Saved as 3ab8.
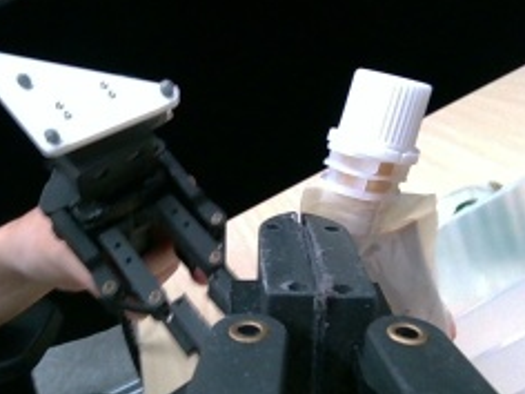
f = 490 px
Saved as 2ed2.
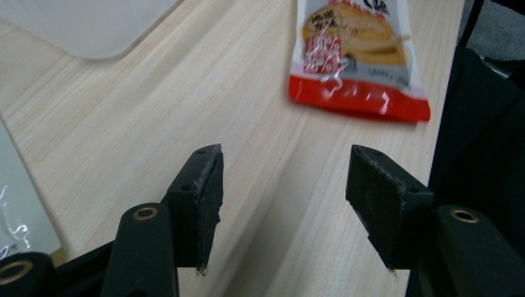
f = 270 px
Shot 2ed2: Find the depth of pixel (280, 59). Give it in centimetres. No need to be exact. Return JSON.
{"answer_cm": 18}
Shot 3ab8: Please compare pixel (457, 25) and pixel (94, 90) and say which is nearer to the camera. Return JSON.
{"answer": "pixel (94, 90)"}
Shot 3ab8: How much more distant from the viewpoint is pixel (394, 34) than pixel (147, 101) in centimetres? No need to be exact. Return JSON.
{"answer_cm": 87}
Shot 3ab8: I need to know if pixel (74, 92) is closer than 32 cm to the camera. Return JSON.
{"answer": true}
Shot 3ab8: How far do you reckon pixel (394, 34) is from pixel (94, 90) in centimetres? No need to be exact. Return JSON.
{"answer_cm": 101}
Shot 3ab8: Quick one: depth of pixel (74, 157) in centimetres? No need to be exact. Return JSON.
{"answer_cm": 23}
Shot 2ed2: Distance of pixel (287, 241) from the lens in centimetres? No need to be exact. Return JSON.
{"answer_cm": 13}
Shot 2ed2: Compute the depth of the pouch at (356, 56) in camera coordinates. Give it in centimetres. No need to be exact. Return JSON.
{"answer_cm": 18}
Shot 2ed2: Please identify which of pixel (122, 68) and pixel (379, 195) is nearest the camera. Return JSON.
{"answer": "pixel (379, 195)"}
